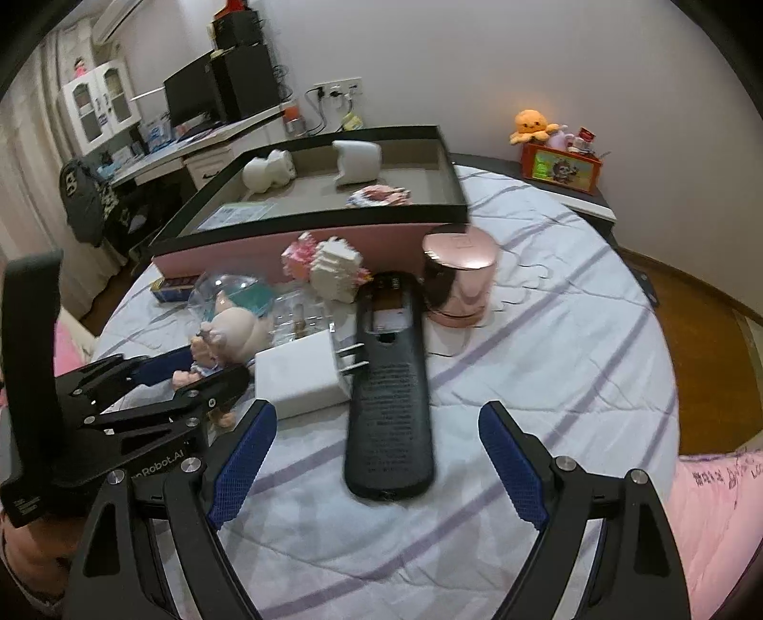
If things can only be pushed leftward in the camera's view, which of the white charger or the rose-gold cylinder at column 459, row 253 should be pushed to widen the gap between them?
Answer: the white charger
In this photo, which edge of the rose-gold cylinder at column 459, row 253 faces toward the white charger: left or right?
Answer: left
